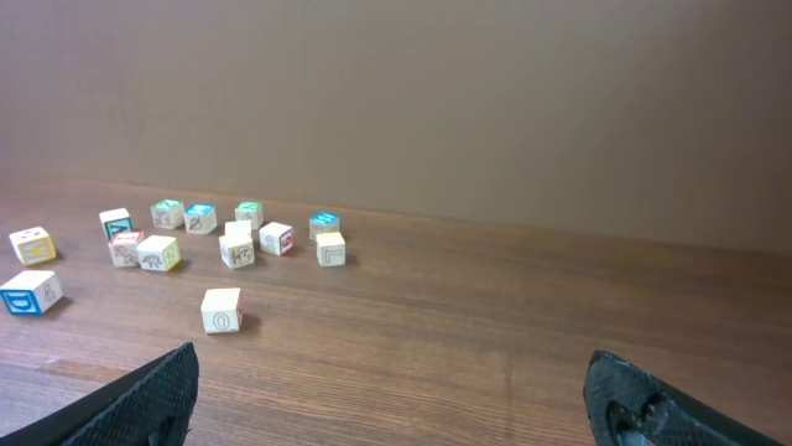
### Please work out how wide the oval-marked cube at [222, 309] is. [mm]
My estimate is 34 millimetres.

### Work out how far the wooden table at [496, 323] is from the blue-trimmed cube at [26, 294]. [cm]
roughly 44.8 centimetres

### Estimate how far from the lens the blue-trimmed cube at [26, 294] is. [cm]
Its depth is about 37.0 centimetres.

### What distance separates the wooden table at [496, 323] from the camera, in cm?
Approximately 40.4 centimetres.

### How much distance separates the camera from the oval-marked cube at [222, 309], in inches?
14.1 inches from the camera.

